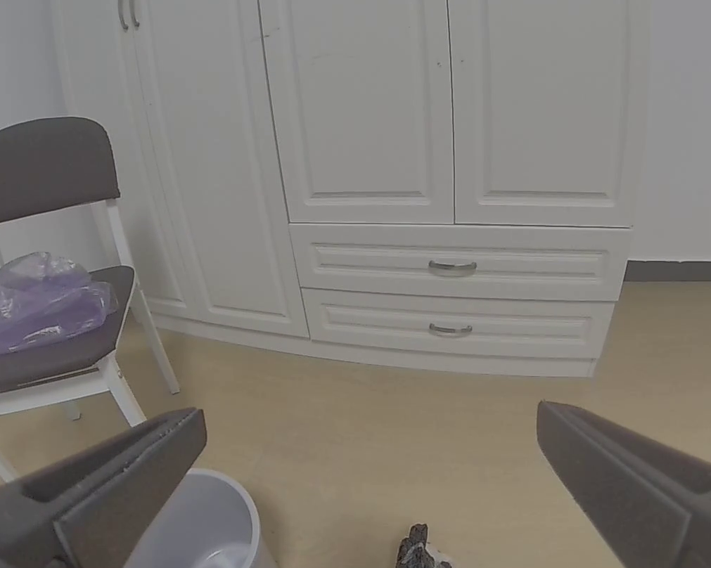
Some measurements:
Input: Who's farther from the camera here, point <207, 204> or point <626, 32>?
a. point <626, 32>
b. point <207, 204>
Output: b. point <207, 204>
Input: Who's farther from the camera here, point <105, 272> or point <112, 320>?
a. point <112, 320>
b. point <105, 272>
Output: b. point <105, 272>
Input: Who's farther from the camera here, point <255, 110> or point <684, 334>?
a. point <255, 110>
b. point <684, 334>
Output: b. point <684, 334>
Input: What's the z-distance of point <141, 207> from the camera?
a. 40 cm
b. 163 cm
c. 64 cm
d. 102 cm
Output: d. 102 cm
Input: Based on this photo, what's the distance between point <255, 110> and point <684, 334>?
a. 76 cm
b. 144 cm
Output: b. 144 cm
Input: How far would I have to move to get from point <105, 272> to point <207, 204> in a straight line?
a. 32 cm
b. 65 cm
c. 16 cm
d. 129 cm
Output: a. 32 cm
